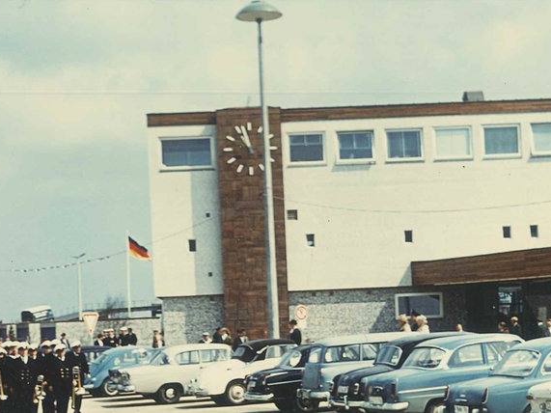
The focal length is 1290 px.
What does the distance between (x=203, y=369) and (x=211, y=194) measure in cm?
1746

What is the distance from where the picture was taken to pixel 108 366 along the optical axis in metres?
35.8

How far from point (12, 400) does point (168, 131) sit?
23.2 metres

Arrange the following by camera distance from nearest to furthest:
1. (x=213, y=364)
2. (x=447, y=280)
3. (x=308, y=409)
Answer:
(x=308, y=409)
(x=213, y=364)
(x=447, y=280)

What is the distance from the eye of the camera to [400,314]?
156 feet

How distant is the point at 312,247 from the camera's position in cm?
4814

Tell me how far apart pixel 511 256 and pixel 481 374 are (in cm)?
1882

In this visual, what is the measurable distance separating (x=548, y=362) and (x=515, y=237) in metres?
29.8

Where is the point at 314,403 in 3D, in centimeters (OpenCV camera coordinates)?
(76, 386, 2523)

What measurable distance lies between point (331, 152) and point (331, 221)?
2.57 metres

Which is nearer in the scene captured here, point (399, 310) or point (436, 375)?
point (436, 375)

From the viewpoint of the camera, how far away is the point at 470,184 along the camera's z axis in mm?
48293

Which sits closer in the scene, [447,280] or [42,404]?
[42,404]

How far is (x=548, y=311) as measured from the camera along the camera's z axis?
4109 cm

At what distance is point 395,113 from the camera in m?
48.5

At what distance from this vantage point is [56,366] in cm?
2565

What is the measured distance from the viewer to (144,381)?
3182 cm

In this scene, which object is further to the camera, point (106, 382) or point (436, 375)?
point (106, 382)

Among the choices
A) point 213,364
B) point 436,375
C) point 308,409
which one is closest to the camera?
point 436,375

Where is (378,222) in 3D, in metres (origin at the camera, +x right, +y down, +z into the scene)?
(3.86, 0.59, 48.11)

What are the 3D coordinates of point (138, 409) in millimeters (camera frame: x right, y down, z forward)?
(-3196, 4739, 30117)

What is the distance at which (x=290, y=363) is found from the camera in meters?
26.4

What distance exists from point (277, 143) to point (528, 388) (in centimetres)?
3037
